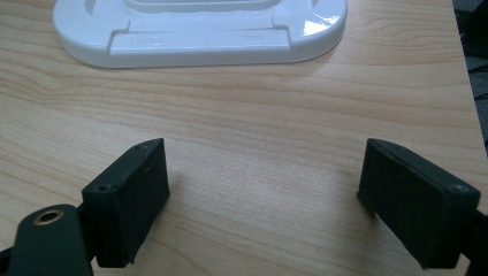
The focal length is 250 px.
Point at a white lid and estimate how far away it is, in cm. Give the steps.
Pixel: (200, 29)
Endpoints: (59, 33), (342, 33)
Span in the image = 342 − 59 = 283 px
Actual span ≈ 15.2 cm
Distance from the camera = focal length × actual span ÷ span in the image = 250 × 15.2 ÷ 283 = 13.4 cm
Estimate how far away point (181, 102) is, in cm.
12.4
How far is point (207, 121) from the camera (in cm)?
11.8
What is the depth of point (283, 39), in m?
0.131
